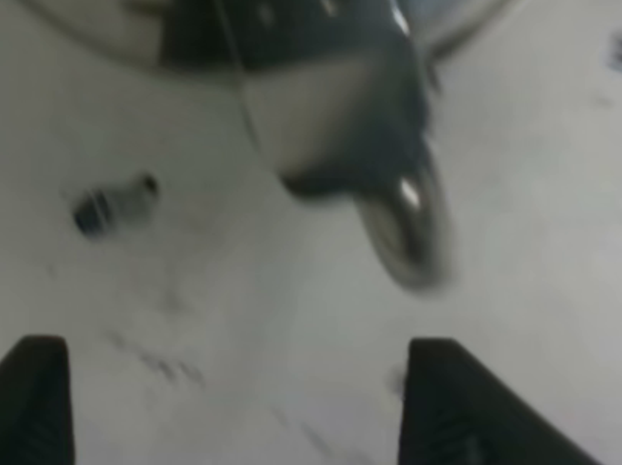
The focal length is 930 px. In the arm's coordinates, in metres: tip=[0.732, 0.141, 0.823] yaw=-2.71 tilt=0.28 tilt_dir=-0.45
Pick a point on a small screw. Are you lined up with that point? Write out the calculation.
Small screw: at (117, 206)
Where the gripper would land: (292, 227)
Gap right in the picture: about -0.037 m
Gap up in the picture: about 0.003 m
Picture right, in the arm's axes = (cos(yaw), sin(yaw)) = (cos(-2.71), sin(-2.71)) = (-0.908, -0.418)
Picture up, in the arm's axes = (-sin(yaw), cos(yaw)) = (0.418, -0.908)
Move = gap right * picture right + gap up * picture up = -0.037 * (-0.908, -0.418) + 0.003 * (0.418, -0.908) = (0.035, 0.013) m
Goal = tip + move = (0.732, 0.141) + (0.035, 0.013) = (0.767, 0.154) m
Distance to move = sqrt(0.035^2 + 0.013^2) = 0.037 m
Lined up (within 0.02 m)? 0.037 >= 0.02, so no
